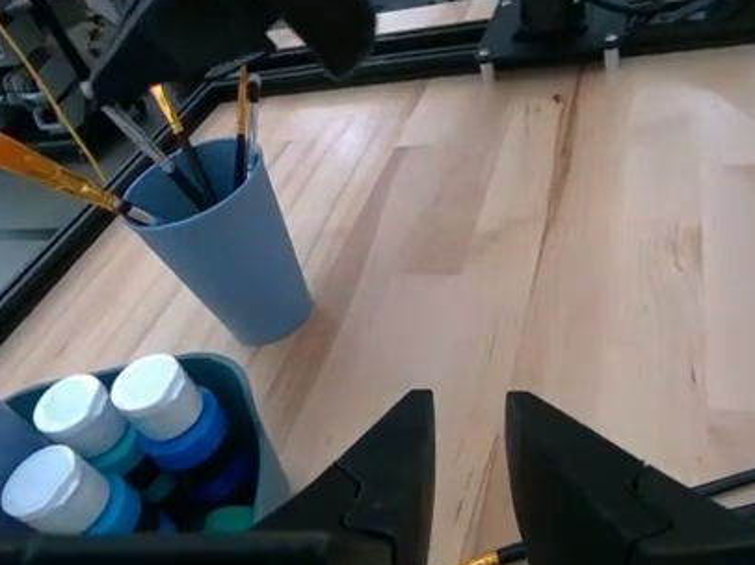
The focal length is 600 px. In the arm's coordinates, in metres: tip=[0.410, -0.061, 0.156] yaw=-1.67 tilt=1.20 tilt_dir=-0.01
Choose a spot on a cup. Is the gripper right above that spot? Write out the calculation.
Cup: at (222, 242)
Going straight down, the gripper lands: below the picture
Error right in the picture: about -0.130 m
Error up in the picture: about 0.190 m
Picture right, in the arm's axes = (cos(yaw), sin(yaw)) = (cos(-1.67), sin(-1.67)) = (-0.099, -0.995)
Picture up, in the arm's axes = (-sin(yaw), cos(yaw)) = (0.995, -0.099)
Move = error right * picture right + error up * picture up = -0.130 * (-0.099, -0.995) + 0.190 * (0.995, -0.099) = (0.202, 0.111) m
New position = tip + move = (0.410, -0.061) + (0.202, 0.111) = (0.612, 0.050) m
Length of the move = sqrt(0.202^2 + 0.111^2) = 0.230 m
Lined up (within 0.02 m)? 0.230 >= 0.02, so no
